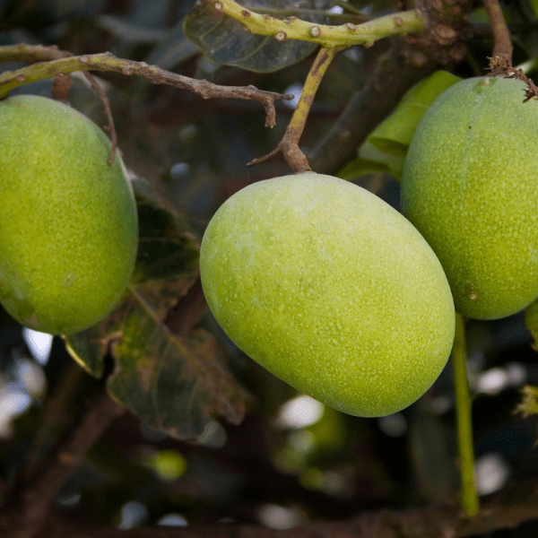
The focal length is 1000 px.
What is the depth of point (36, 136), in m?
0.368
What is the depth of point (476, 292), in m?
0.350
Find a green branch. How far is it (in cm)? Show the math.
Pixel: (464, 420)
Endpoints: (457, 314), (470, 515)
Span in the image = sqrt((470 - 457)**2 + (515 - 314)**2) = 201 px
Physical span ~ 8.7 cm
Depth = focal length * physical span / span in the image = 1000 * 8.7 / 201 = 43.3 cm
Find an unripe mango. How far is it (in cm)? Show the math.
Pixel: (329, 292)
Endpoints: (221, 206), (437, 377)
Span in the image = sqrt((437 - 221)**2 + (377 - 206)**2) = 275 px
Physical span ~ 8.9 cm
Depth = focal length * physical span / span in the image = 1000 * 8.9 / 275 = 32.4 cm
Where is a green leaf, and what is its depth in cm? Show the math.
Pixel: (149, 342)
Endpoints: (138, 190), (179, 438)
Span in the image = sqrt((179 - 138)**2 + (438 - 190)**2) = 251 px
Physical span ~ 11.7 cm
Depth = focal length * physical span / span in the image = 1000 * 11.7 / 251 = 46.6 cm
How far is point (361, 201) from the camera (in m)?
0.333
